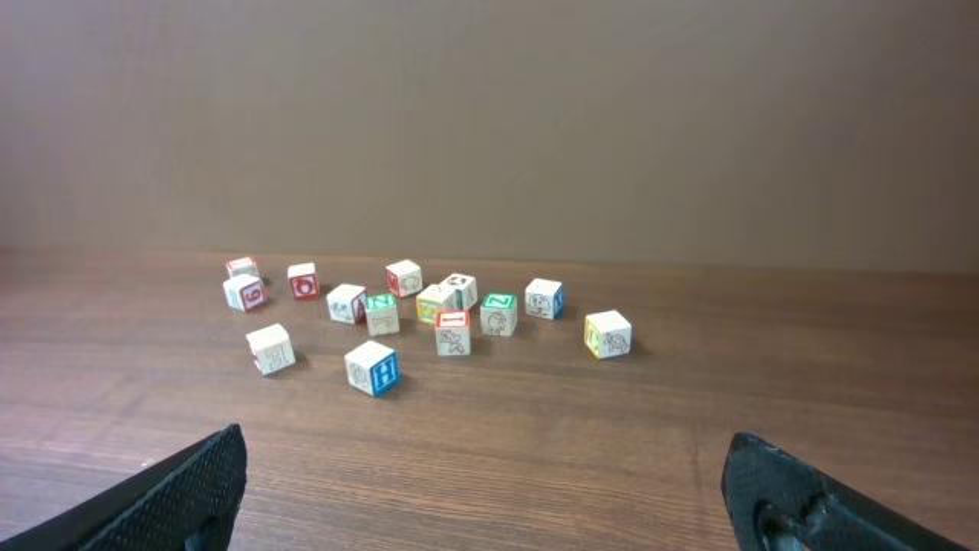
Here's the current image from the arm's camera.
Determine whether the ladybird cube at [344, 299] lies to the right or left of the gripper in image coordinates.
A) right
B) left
B)
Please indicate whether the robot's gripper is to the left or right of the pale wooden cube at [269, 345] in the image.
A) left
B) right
B)
